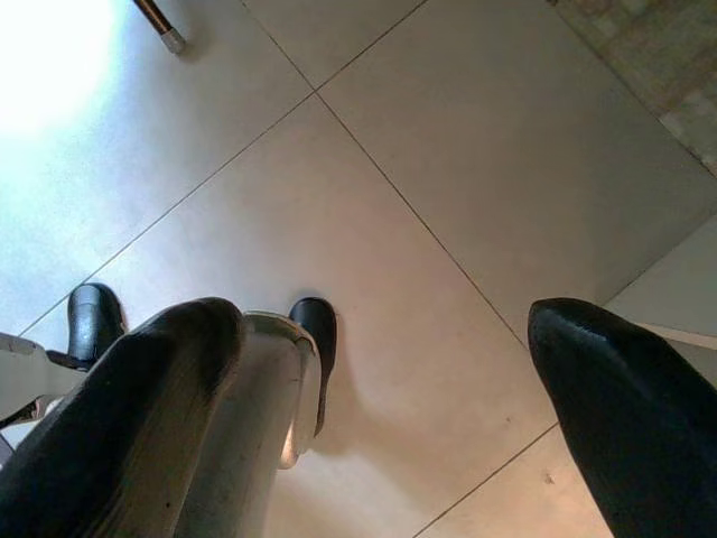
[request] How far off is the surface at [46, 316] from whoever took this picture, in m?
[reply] 0.625 meters, roughly.
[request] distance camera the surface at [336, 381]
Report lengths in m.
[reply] Its depth is about 0.615 meters.
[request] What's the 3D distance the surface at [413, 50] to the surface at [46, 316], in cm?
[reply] My estimate is 62.1 centimeters.
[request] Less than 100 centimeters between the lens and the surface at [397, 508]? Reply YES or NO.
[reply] YES
